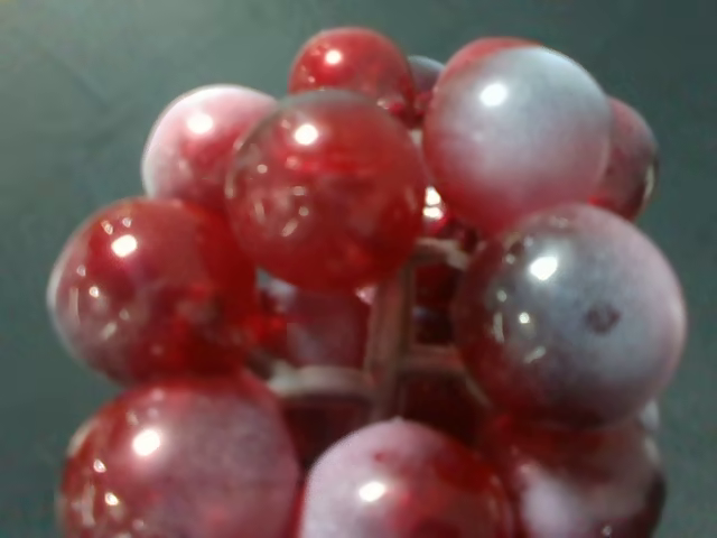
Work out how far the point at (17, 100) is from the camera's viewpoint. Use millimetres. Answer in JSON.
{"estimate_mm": 464}
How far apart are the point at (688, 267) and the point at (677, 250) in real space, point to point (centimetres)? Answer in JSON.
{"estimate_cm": 0.9}
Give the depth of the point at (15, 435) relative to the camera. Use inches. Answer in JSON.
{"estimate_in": 13.7}
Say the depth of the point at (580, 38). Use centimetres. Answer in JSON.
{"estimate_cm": 37.2}
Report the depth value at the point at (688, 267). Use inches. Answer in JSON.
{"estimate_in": 11.9}
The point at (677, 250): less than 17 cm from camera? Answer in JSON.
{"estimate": false}
